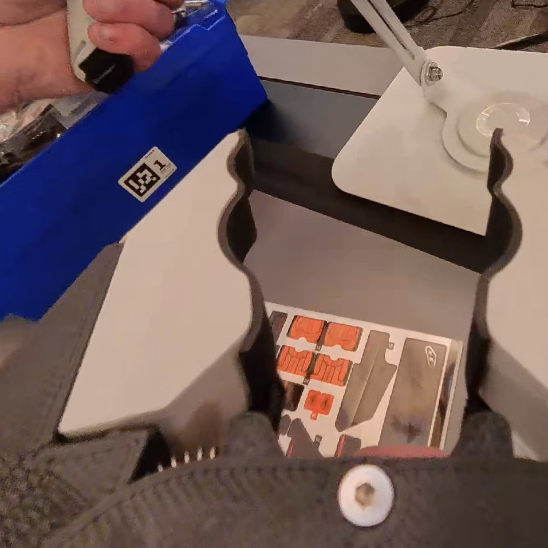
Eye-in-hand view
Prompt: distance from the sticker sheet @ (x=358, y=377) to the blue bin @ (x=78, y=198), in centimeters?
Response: 24.6 centimeters.

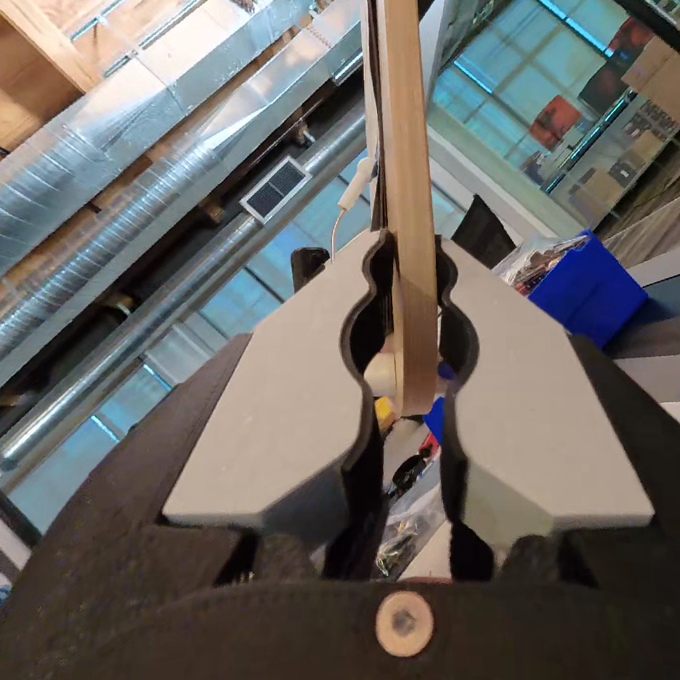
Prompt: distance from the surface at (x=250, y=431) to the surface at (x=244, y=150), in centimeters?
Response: 399.5 centimeters.

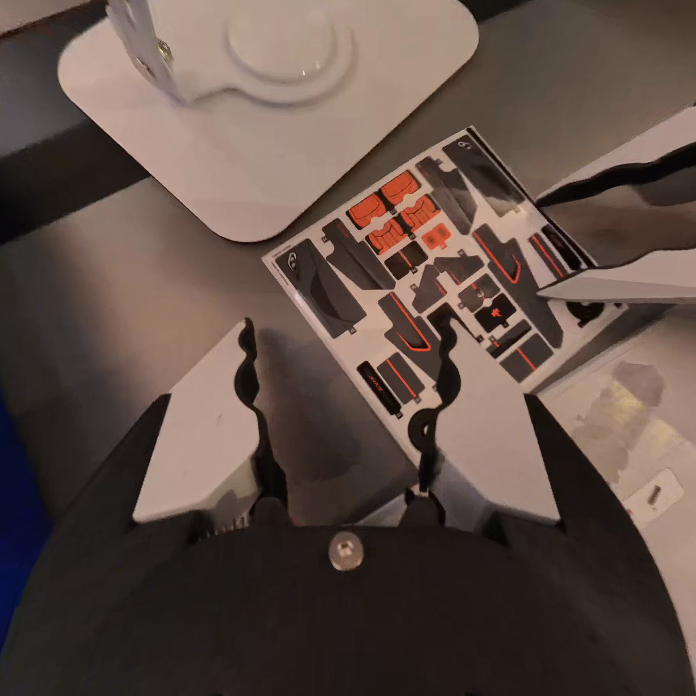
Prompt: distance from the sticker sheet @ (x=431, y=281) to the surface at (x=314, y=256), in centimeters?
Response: 7.0 centimeters.

